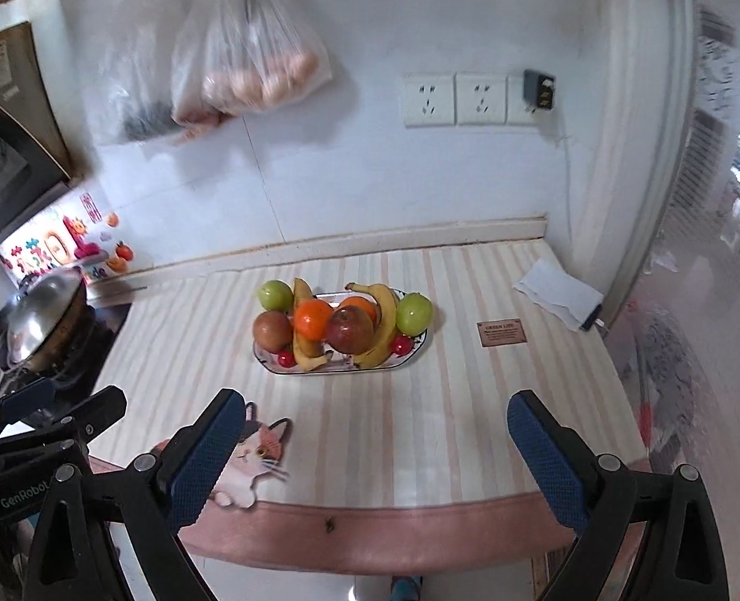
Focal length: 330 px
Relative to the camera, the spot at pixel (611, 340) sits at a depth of 60.5 cm.
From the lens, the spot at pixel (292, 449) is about 40.7 cm away.
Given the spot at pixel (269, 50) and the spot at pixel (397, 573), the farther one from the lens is the spot at pixel (269, 50).
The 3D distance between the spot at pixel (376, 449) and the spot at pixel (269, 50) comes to 55.3 cm.
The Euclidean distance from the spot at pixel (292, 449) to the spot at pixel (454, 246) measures 49.1 cm.
